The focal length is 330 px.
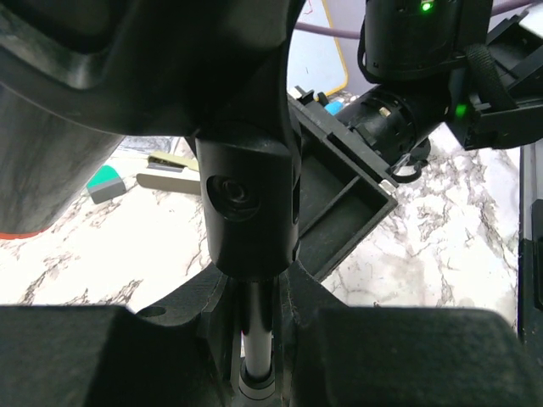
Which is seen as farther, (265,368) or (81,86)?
(265,368)

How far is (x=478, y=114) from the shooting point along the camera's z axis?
21.6 centimetres

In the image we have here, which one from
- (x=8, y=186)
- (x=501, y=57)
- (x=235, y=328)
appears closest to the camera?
(x=8, y=186)

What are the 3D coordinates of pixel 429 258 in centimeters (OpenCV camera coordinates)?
(19.1, 6.2, 40.7)

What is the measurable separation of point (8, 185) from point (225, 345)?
0.062 metres

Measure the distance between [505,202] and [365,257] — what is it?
25.6 cm

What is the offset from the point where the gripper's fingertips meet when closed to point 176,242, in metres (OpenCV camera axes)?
(-0.111, 0.024, 0.251)

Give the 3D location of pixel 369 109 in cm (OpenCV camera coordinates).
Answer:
(6.4, -6.6, 22.3)

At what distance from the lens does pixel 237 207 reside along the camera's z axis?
7.6 cm

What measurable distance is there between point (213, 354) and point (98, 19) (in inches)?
2.37

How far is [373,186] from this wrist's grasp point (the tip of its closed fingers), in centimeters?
7.0

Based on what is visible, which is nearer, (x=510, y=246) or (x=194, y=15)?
(x=194, y=15)

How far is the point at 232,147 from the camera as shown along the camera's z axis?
0.065 metres

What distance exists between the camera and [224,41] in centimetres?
5.4

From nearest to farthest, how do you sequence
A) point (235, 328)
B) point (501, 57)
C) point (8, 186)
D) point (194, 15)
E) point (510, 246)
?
point (194, 15) < point (8, 186) < point (235, 328) < point (501, 57) < point (510, 246)

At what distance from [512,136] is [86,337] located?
0.270 metres

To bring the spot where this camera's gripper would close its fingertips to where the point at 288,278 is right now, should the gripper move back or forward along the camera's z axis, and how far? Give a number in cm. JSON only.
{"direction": "back", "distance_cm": 5.2}

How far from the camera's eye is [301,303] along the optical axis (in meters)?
0.079

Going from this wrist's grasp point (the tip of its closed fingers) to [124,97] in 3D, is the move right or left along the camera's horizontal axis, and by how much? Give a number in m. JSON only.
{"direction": "left", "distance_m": 0.017}

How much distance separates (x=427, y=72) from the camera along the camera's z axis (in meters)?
0.210

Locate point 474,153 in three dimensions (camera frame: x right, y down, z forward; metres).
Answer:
(0.346, -0.093, 0.568)

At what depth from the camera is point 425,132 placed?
0.241 meters

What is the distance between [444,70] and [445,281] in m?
0.261

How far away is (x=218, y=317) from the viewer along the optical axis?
0.240 ft

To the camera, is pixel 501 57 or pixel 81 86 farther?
pixel 501 57

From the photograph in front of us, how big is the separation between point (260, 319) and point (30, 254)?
38.7cm

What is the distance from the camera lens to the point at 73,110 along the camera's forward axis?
52 millimetres
